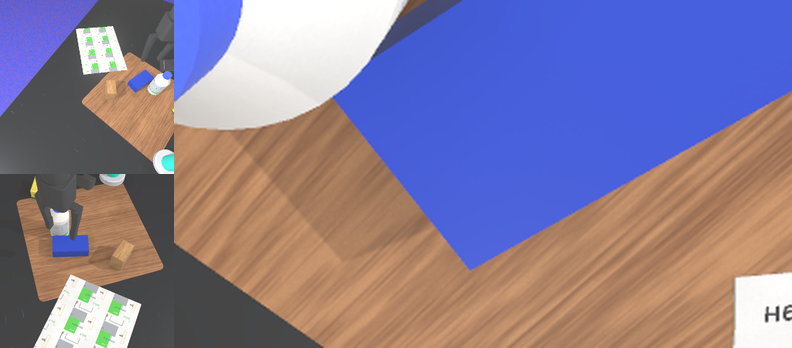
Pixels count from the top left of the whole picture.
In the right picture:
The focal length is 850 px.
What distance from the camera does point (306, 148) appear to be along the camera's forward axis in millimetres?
227

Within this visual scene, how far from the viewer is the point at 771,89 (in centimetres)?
17.8

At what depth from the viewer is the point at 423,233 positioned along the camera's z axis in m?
0.235

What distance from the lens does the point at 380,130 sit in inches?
7.42

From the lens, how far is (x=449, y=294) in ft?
0.797

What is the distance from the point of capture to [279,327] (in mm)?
252

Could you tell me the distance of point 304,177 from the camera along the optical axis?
23.0 cm
